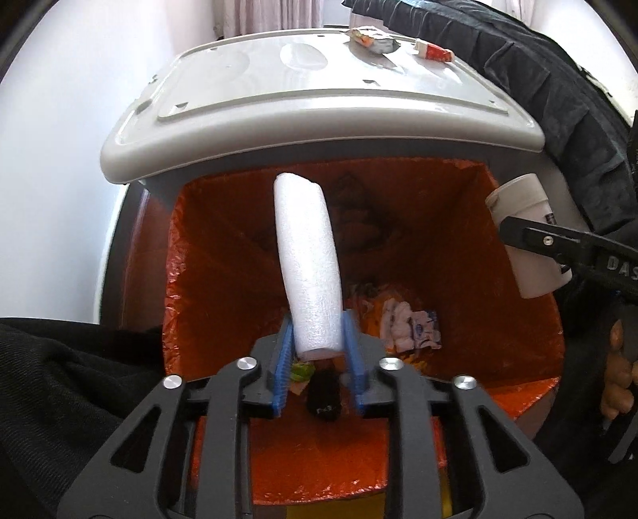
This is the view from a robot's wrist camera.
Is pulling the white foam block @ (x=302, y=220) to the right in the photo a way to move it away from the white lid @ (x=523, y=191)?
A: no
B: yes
A
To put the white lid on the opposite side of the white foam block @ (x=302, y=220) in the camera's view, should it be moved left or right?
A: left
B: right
A
